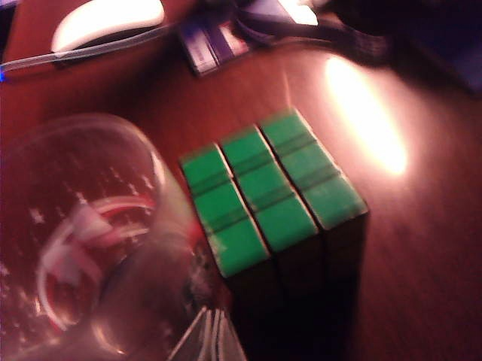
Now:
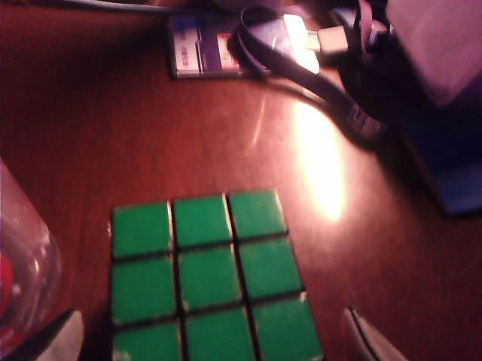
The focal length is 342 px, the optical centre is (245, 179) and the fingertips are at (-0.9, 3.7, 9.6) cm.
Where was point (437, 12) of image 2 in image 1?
out of view
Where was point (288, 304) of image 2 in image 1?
[330, 183]
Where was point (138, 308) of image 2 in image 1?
[219, 218]
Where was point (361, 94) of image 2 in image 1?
[362, 23]
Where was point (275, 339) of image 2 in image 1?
[326, 207]
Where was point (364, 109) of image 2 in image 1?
[366, 32]
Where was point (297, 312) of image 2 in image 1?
[338, 186]
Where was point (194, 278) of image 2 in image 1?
[254, 189]
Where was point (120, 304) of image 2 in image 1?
[207, 219]
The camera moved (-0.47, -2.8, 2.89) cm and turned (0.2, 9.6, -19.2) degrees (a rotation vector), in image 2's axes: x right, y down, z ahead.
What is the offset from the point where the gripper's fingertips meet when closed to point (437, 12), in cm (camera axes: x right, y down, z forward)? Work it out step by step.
Same point in image 1: out of view, so can't triangulate
Depth ≈ 20.6 cm
Right of the camera = (x - centre x) × depth / focal length = (437 - 245) × 20.6 / 342 = 11.6 cm
Down from the camera = (y - centre y) × depth / focal length = (12 - 179) × 20.6 / 342 = -10.1 cm
From the fingertips = (right, down, depth) - fingertips = (11.6, -10.1, 20.6) - (-0.9, 3.7, 9.6) = (12.5, -13.8, 11.0) cm
Between the fingers? no
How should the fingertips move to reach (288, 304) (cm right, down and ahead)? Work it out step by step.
Same point in image 1: (330, 183)
Lens distortion: small
Without the rotation = (330, 183) rotated by (-0.2, -9.6, 19.2) degrees = (266, 202)
Parallax in y = 202 - 304 = -102 px
Pixels from centre = 202 - 179 = 23 px
Depth = (focal length × move down - pixels from centre × move ahead) / parallax = (342 × (-2.8) - 23 × 2.89) / (-102) = (-957.6 - 66.47) / (-102) = -1024.07 / (-102) = 10.0 cm
Right of the camera = (x - centre x) × depth / focal length = (288 - 245) × 10.0 / 342 = 1.3 cm
Down from the camera = (y - centre y) × depth / focal length = (304 - 179) × 10.0 / 342 = 3.7 cm
From the fingertips = (right, down, depth) - fingertips = (1.3, 3.7, 10.0) - (-0.9, 3.7, 9.6) = (2.2, 0.0, 0.4) cm
Between the fingers? maybe
